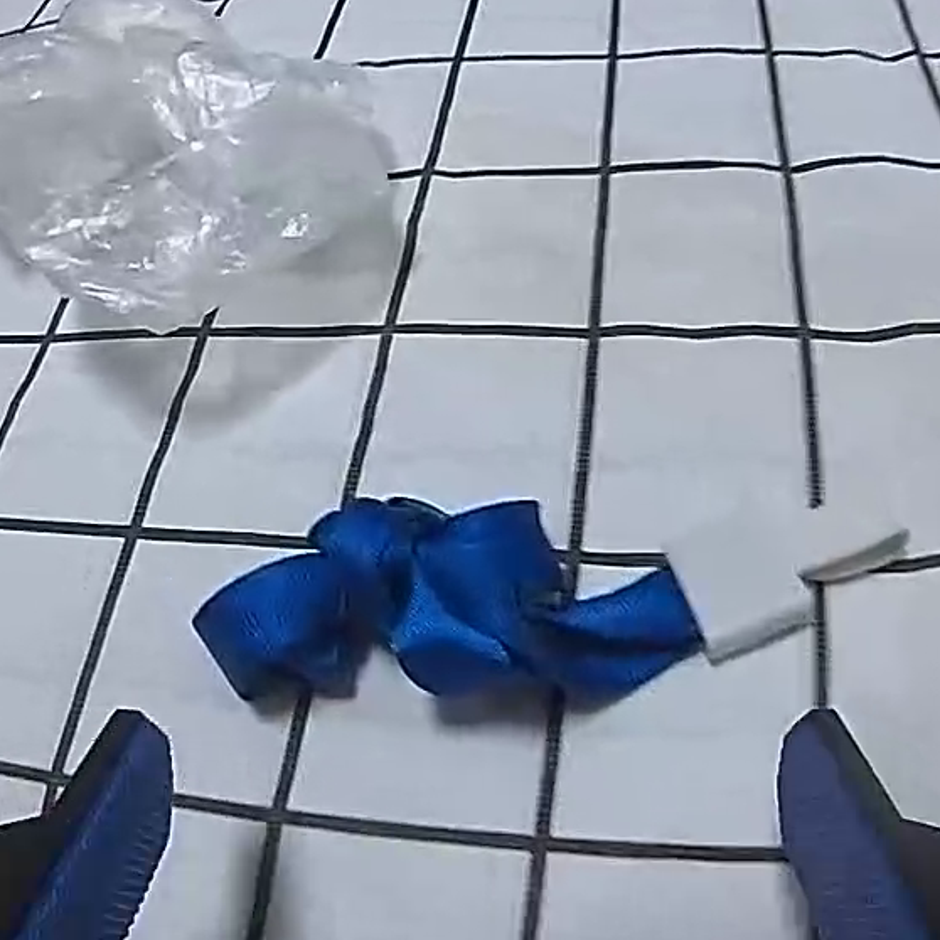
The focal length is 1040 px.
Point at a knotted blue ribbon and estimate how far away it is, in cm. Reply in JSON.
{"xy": [464, 598], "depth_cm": 14.0}
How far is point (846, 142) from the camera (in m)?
0.209
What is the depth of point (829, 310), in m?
0.183
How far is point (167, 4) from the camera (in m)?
0.225
